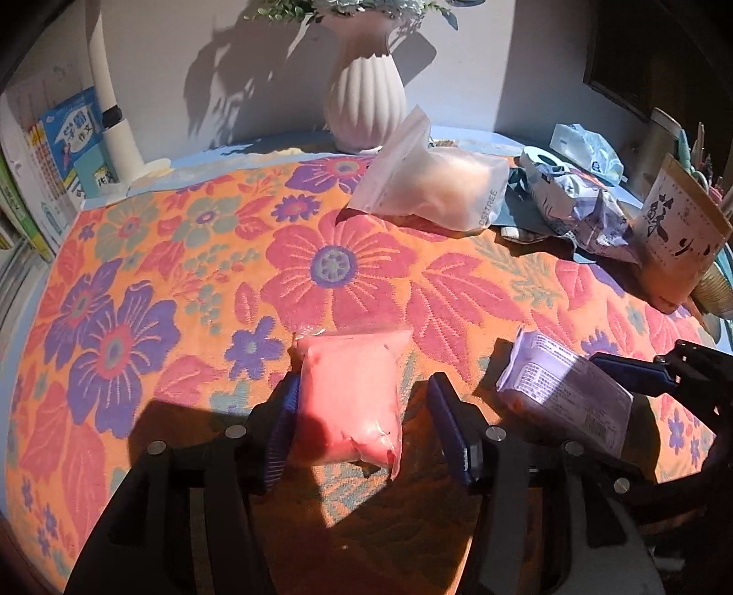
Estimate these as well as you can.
Is the camera closer to the white vase at <366, 100> than to the crumpled blue-white packet at <582, 211>? Return a boolean. False
Under 100 millimetres from the camera, the flowered cloth at <192, 256>? Return a boolean. False
Which is closer to the camera if you compare pixel <393, 311> and the pink soft pack at <350, 393>? The pink soft pack at <350, 393>.
Out of pixel <551, 175> and the purple pack at <563, 393>, which one is the farther away? Pixel <551, 175>.
Depth estimate for the translucent bag at <435, 192>, please. 172 millimetres.
what is distance of pixel <560, 271> to the camera 170 millimetres.
Tell me the distance from the camera to pixel <445, 206>. 175 millimetres.
Which of pixel <235, 311> and pixel <355, 110> is the camera farther from? Pixel <355, 110>.
